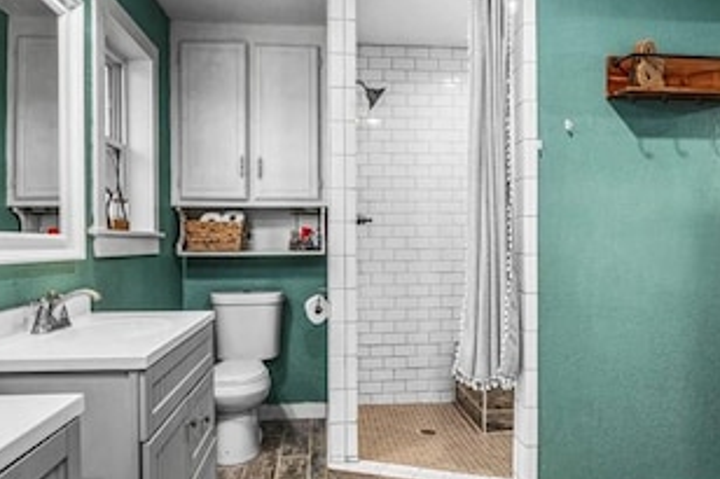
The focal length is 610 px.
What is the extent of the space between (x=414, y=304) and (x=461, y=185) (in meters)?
0.85

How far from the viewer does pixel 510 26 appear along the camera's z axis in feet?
8.39

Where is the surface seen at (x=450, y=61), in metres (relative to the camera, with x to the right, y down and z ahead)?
(0.60, -1.16, 3.99)

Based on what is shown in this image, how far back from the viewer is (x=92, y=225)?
2359mm

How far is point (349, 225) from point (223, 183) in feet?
3.73

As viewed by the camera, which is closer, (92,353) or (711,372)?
(92,353)

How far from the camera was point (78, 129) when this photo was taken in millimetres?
2188

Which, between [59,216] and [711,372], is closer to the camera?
[59,216]

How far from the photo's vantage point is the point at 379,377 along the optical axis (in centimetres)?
392

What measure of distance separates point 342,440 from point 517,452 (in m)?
0.83

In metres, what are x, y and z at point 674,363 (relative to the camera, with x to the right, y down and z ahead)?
(1.30, 0.51, 2.46)

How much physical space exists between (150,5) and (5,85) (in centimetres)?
172

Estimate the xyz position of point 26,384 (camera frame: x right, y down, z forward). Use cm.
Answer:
(-71, 31, 131)

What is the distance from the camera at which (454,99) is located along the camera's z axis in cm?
400

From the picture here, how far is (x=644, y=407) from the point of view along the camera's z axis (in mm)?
2448

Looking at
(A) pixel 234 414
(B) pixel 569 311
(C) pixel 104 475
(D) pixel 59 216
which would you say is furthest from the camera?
(A) pixel 234 414

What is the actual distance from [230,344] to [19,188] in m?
1.85

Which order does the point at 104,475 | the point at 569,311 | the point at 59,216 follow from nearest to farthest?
the point at 104,475 → the point at 59,216 → the point at 569,311

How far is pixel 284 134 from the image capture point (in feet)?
12.0

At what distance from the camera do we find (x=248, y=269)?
3749 millimetres

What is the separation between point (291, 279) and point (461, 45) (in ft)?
6.16

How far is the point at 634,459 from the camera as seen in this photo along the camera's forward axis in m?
2.44

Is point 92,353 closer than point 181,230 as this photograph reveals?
Yes
